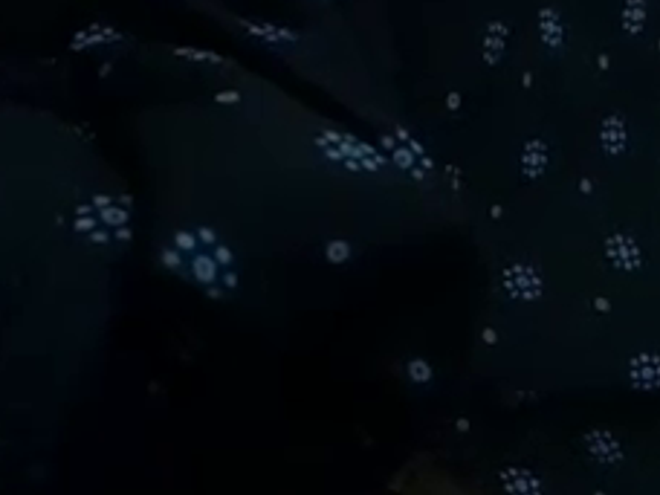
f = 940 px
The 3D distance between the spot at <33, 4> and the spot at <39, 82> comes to 2.4 cm.
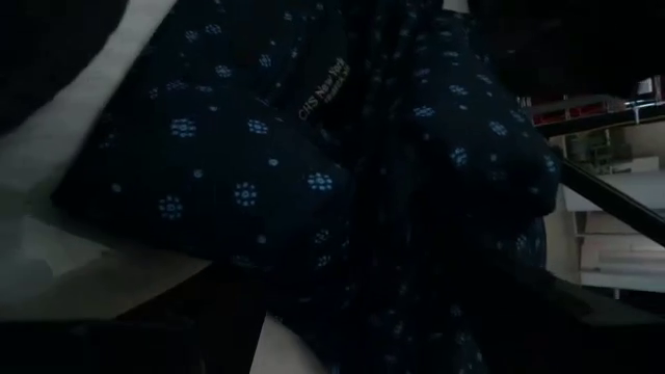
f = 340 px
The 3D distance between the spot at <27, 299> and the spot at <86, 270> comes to 1.3 cm.
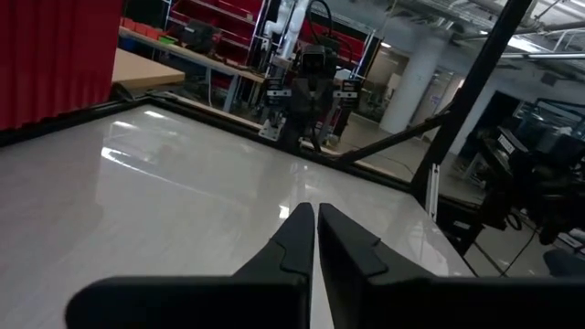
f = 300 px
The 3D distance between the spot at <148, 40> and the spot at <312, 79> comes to 243.3 cm.
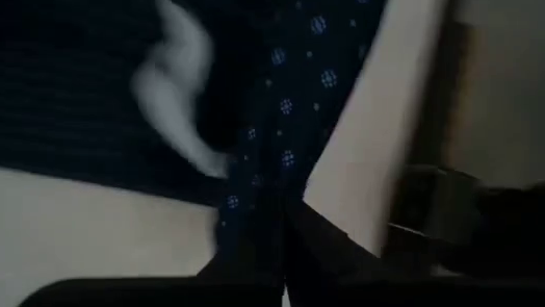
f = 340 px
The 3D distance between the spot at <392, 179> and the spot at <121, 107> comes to 20.0 cm.
